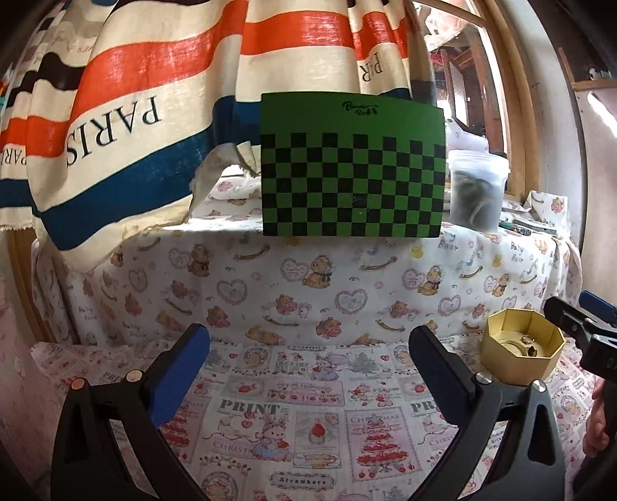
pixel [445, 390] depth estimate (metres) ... 0.07
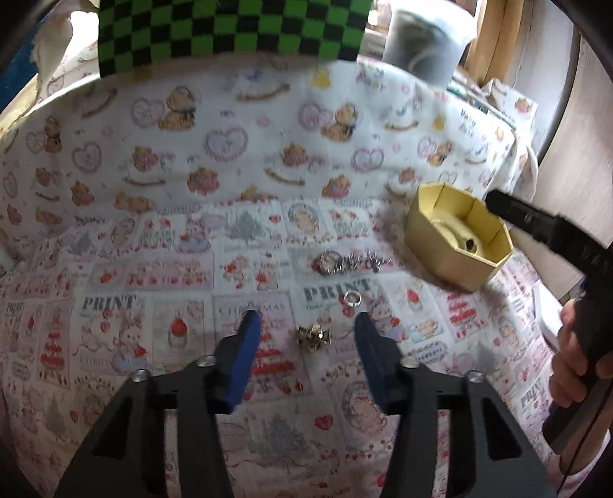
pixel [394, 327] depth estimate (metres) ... 0.16
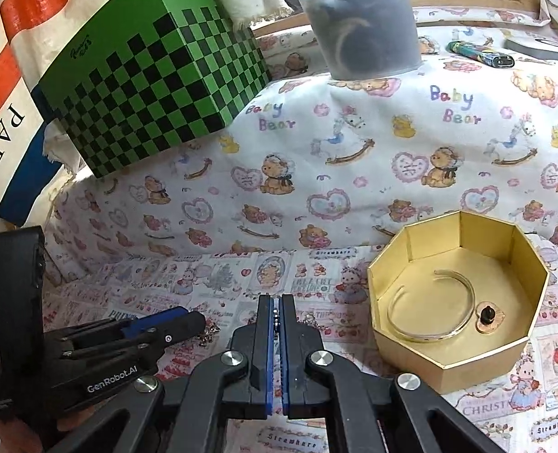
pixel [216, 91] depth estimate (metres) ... 0.17
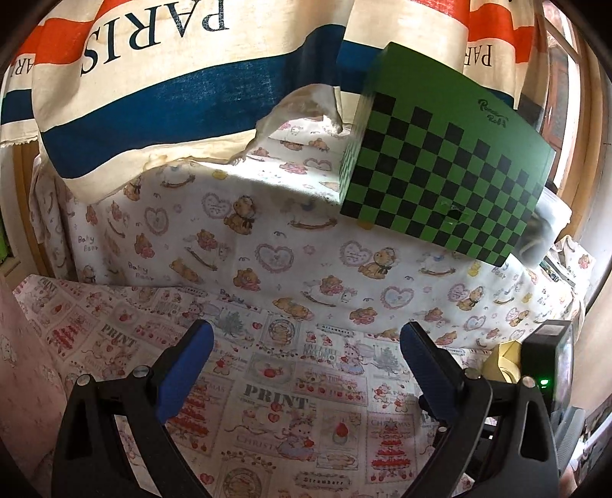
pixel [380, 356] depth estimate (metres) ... 0.24
